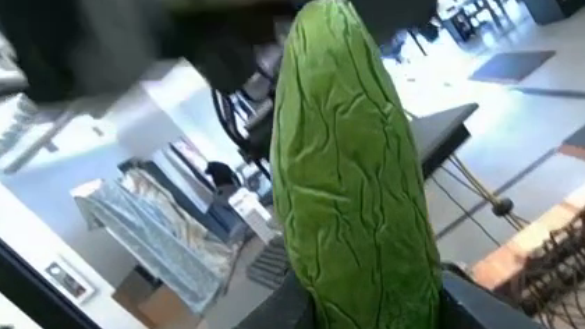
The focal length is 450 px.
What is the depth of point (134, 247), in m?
4.651
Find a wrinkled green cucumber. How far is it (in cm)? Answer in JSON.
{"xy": [361, 194], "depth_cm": 8.5}
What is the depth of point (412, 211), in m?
0.088
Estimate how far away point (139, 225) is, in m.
4.648
